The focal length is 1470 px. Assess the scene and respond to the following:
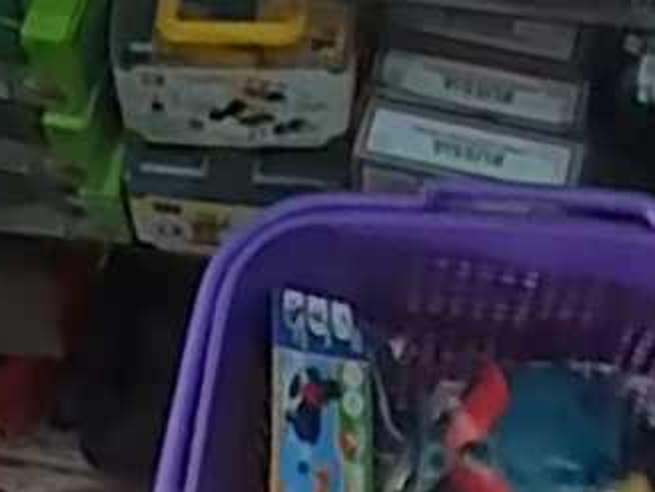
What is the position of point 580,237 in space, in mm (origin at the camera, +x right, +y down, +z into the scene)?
(107, -4, 634)

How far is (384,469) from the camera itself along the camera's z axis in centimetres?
69.5

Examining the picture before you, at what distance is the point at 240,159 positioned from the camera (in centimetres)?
90.7

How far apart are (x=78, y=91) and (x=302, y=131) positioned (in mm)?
135

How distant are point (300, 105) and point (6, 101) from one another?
18.1 centimetres

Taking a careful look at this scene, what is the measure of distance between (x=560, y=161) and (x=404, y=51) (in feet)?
0.390

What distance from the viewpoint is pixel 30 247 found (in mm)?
1226

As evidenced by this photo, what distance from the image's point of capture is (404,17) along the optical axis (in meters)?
0.912

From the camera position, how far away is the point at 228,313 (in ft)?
2.041

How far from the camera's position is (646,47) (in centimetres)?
139.1

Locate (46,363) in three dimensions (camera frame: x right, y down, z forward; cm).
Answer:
(-24.4, 10.2, 126.7)

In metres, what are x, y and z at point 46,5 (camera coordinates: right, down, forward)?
(-0.157, -0.134, 0.810)

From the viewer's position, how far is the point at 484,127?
871mm

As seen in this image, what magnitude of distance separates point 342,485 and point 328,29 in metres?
0.289

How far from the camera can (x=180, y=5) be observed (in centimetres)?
83.2

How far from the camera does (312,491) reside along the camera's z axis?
2.171 feet

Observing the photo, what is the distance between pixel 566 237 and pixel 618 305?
0.762 m

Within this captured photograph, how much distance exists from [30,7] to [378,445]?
315mm
